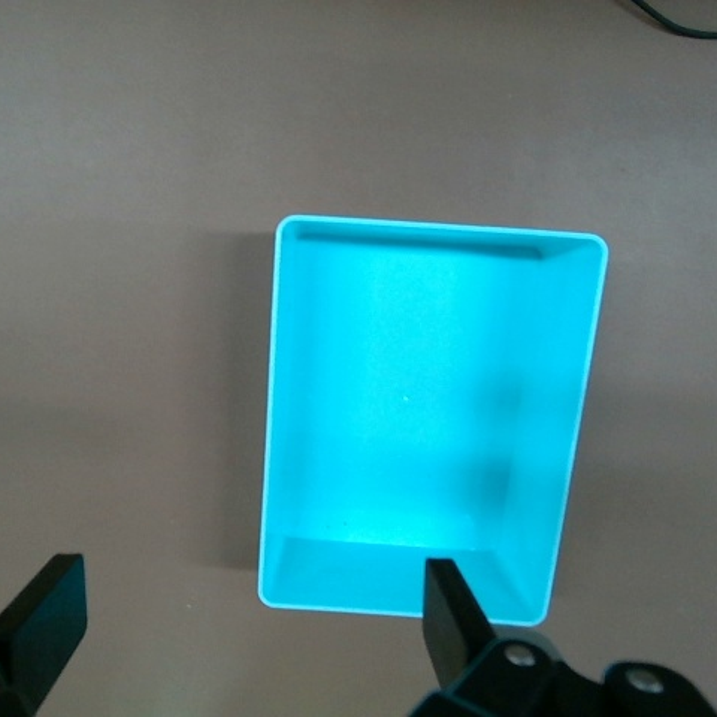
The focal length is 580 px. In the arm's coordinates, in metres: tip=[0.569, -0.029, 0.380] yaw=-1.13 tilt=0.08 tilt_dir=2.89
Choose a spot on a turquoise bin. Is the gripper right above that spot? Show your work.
Turquoise bin: at (432, 344)
Going straight down, the gripper lands at: (302, 352)
Gap right in the image: about 0.121 m
Gap up in the image: about 0.007 m
Image right, in the arm's axes = (cos(yaw), sin(yaw)) = (cos(-1.13), sin(-1.13)) = (0.427, -0.904)
Image up, in the arm's axes = (-sin(yaw), cos(yaw)) = (0.904, 0.427)
Move = gap right * image right + gap up * image up = 0.121 * (0.427, -0.904) + 0.007 * (0.904, 0.427) = (0.058, -0.106) m
Goal = tip + move = (0.569, -0.029) + (0.058, -0.106) = (0.627, -0.135) m
Length of the move = sqrt(0.058^2 + (-0.106)^2) = 0.121 m
Lined up (within 0.02 m)? 0.121 >= 0.02, so no
